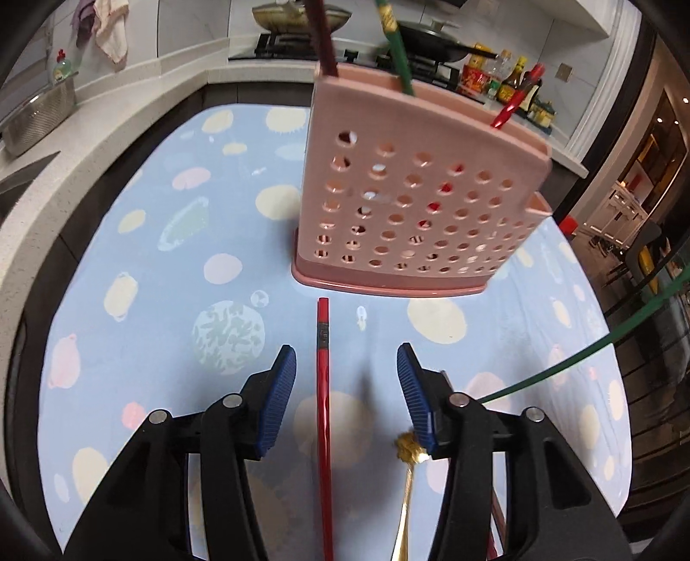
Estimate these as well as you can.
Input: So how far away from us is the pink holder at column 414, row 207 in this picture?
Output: 14.2 cm
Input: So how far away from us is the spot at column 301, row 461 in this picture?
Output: 13.0 cm
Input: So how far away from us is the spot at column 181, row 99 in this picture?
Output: 35.7 cm
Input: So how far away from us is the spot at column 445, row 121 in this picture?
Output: 9.7 cm
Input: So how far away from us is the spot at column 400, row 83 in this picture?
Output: 12.9 cm
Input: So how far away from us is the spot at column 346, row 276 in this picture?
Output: 19.7 cm
